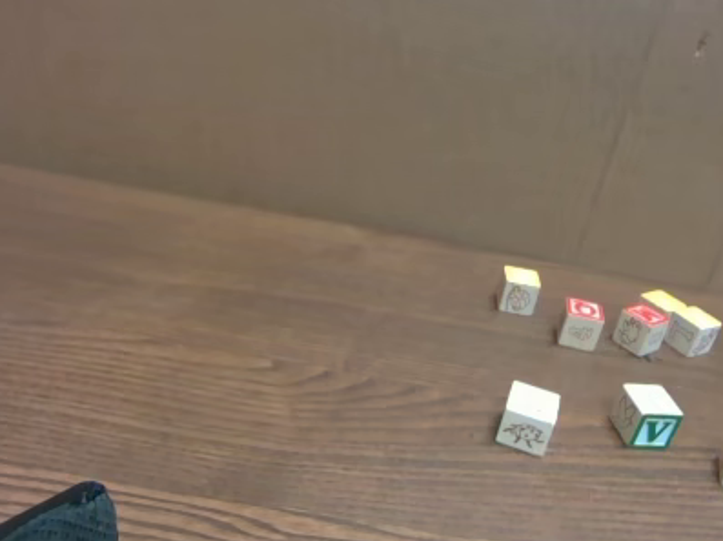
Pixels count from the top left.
<question>Is the width of the small pale wooden cube at pixel (534, 403) above 0.5 inches? Yes or no?</question>
<answer>yes</answer>
